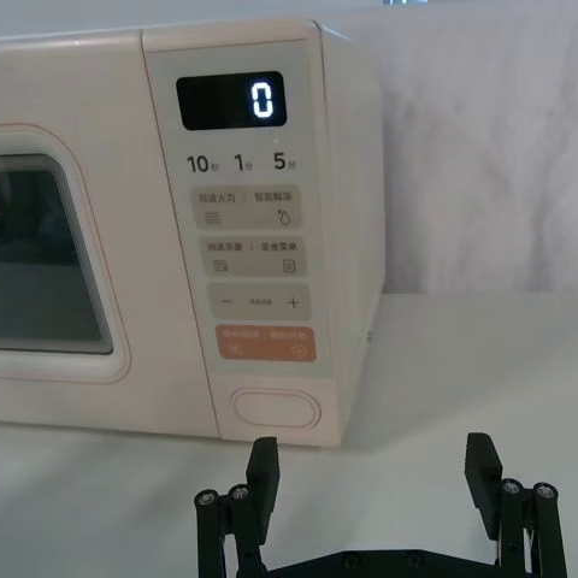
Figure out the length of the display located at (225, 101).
2.0 inches.
